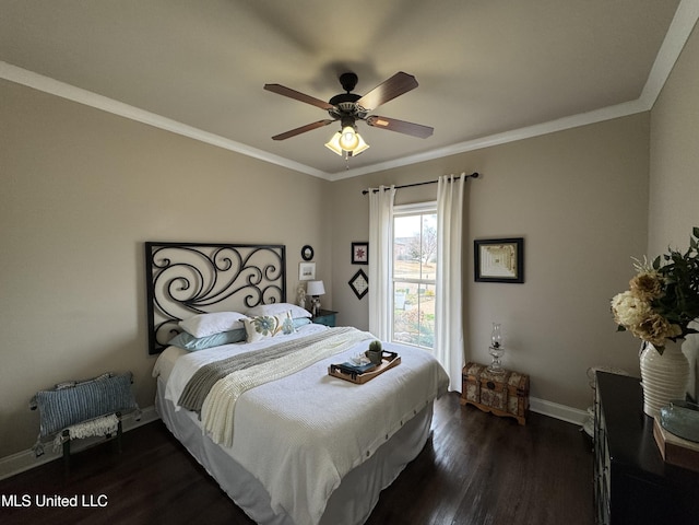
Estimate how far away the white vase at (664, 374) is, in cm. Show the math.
Endpoints: (648, 342), (654, 417)
Physical span ~ 28.9 cm
Span in pixels = sqrt((654 - 648)**2 + (417 - 342)**2) = 75 px
Focal length ~ 280 px
Depth = focal length * physical span / span in pixels = 280 * 28.9 / 75 = 107.9 cm
